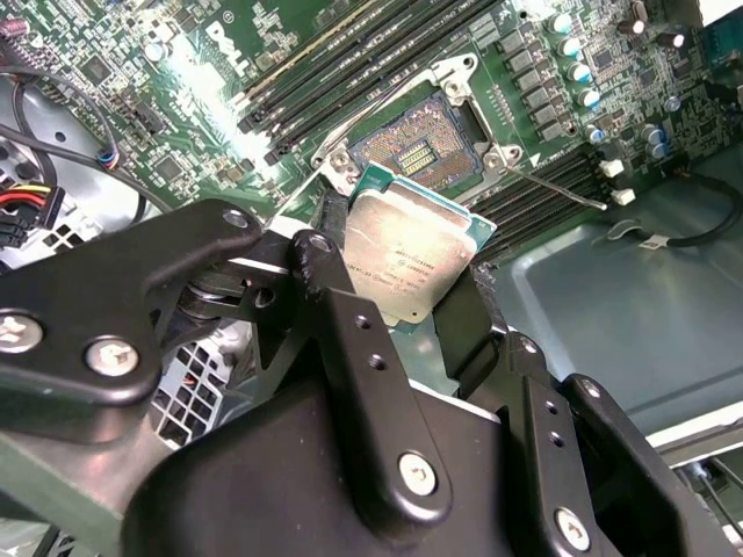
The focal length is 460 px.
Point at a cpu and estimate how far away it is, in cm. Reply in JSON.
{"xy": [408, 254], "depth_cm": 14.4}
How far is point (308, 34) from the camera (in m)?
0.225
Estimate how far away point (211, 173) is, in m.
0.263
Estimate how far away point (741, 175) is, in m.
0.235
